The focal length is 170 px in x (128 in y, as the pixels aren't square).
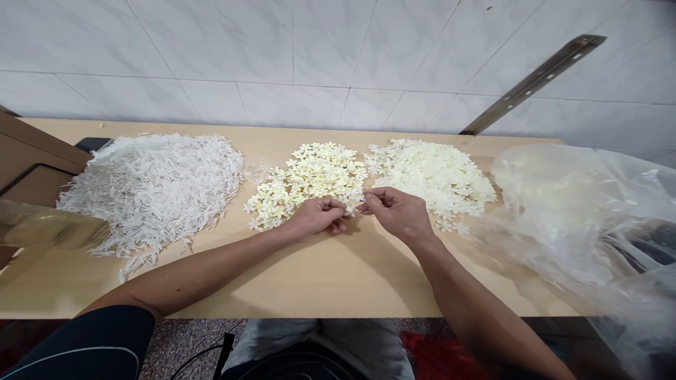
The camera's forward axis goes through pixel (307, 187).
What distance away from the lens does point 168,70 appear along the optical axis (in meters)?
0.403

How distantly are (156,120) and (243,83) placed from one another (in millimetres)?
372

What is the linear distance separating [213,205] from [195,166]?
0.421 feet

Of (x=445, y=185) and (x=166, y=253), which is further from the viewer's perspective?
(x=445, y=185)

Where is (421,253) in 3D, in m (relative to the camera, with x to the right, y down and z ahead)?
(0.171, 0.131, 0.250)

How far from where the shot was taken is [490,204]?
1.365 ft

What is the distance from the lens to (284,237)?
263mm

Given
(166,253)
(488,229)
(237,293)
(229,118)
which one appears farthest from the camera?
(229,118)

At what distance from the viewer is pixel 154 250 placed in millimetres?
306

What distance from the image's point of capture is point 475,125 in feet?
1.850

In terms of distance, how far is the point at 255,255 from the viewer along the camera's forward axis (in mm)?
255

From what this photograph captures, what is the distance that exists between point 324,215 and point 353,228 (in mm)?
111

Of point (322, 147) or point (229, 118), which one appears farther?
point (229, 118)

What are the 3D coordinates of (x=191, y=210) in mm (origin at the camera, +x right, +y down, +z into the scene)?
(-235, 63, 338)

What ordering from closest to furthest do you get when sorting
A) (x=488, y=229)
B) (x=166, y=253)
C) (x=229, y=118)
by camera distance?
1. (x=166, y=253)
2. (x=488, y=229)
3. (x=229, y=118)

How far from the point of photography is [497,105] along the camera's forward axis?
0.499 m

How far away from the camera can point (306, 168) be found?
0.411 meters

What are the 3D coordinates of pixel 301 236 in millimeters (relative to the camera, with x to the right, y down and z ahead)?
(-8, 109, 277)

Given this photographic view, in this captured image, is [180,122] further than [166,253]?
Yes

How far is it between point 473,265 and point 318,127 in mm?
608

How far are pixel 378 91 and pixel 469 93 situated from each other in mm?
252

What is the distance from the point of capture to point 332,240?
1.106 ft

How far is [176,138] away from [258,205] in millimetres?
349
